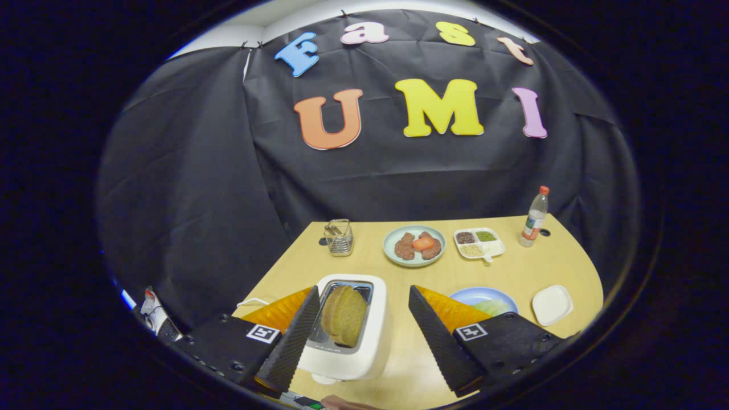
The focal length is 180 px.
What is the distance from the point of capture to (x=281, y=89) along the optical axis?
2.073ft

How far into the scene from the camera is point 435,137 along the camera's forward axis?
2.265 feet

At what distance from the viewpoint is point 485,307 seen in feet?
0.94

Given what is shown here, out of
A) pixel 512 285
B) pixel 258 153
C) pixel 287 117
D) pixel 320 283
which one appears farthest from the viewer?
pixel 258 153

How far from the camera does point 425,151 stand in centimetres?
72.3

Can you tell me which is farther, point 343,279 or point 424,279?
point 424,279

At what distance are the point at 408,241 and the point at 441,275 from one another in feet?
0.62

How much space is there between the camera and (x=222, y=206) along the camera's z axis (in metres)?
0.60

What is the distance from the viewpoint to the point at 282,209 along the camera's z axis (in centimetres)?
90.2

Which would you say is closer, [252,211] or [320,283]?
[320,283]

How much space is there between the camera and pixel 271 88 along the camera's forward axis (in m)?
0.62

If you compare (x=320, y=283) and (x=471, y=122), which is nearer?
(x=320, y=283)

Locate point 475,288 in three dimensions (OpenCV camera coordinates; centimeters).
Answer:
(25.5, 22.2, 34.8)

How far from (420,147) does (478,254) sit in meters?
0.54

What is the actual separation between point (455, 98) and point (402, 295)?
85.7 centimetres

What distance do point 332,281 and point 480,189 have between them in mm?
775

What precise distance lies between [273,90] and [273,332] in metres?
1.04

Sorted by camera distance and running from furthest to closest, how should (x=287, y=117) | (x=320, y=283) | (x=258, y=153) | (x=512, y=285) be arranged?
(x=258, y=153) > (x=287, y=117) > (x=512, y=285) > (x=320, y=283)

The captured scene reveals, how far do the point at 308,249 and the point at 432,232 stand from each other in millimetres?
456

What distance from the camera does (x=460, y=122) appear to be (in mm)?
631

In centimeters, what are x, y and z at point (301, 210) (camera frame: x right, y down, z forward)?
(-35.0, 1.2, 89.8)

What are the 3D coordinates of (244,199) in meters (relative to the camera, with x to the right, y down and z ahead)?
(-0.591, -0.054, 0.713)

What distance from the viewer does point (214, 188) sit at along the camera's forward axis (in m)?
0.56
